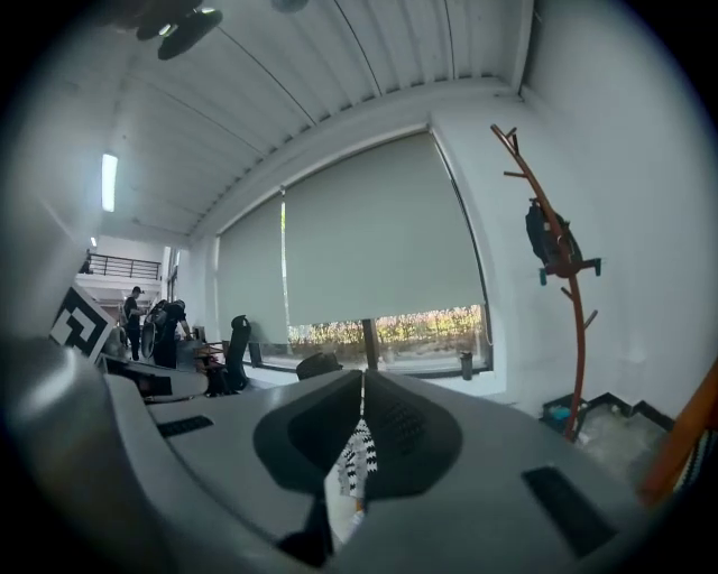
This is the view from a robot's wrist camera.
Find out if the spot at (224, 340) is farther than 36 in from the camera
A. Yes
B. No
A
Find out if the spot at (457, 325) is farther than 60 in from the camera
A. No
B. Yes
A
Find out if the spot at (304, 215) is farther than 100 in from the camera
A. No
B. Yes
A
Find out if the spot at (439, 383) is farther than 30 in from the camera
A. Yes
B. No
A
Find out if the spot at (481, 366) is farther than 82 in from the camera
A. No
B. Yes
A
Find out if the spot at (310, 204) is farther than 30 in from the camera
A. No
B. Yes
B
